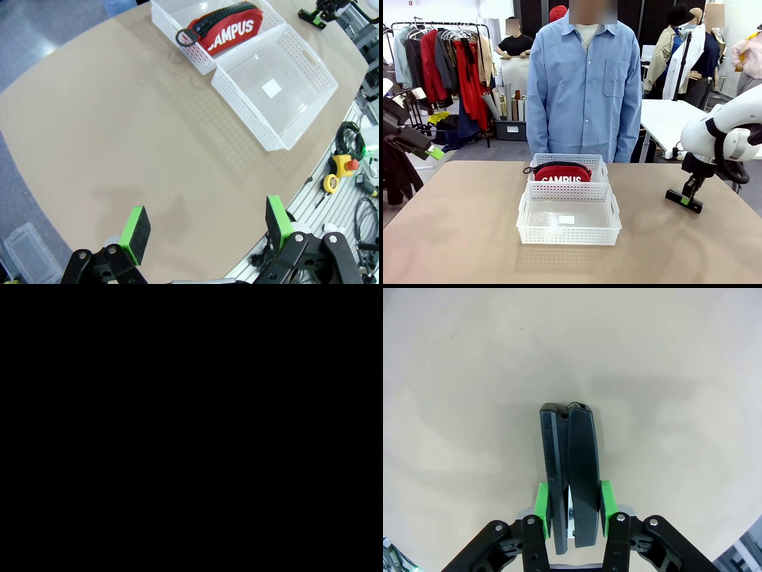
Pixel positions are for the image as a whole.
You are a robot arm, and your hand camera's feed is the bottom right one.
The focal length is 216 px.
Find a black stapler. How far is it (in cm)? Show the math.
Pixel: (571, 465)
Endpoints: (547, 479), (598, 473)
Size in the image = sqrt((598 - 547)^2 + (479 - 473)^2) = 51 px
Physical size: about 3.2 cm
Depth = focal length * physical size / size in the image = 216 * 3.2 / 51 = 13.6 cm
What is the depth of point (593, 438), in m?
0.128
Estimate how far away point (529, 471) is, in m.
0.172
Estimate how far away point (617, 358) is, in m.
0.145
